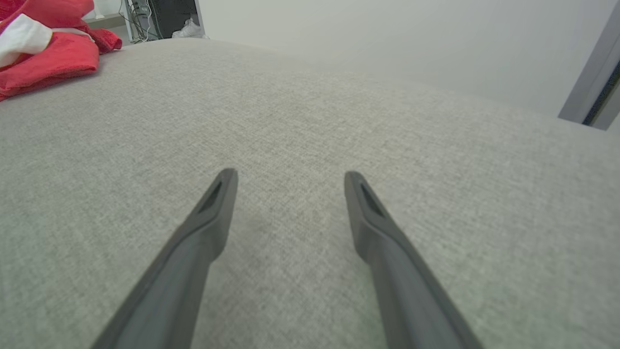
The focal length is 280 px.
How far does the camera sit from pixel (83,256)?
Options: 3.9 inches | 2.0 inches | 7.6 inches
3.9 inches

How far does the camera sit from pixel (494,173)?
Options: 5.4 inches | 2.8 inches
5.4 inches

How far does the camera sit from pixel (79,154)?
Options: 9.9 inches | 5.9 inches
5.9 inches

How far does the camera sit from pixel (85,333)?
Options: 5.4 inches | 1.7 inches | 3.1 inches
3.1 inches

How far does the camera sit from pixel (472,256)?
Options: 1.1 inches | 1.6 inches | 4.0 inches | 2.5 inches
4.0 inches

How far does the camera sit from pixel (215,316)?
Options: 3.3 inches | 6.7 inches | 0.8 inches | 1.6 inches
3.3 inches

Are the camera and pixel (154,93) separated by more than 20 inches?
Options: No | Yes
No

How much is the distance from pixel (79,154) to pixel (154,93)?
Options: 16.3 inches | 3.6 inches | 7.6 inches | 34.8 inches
3.6 inches

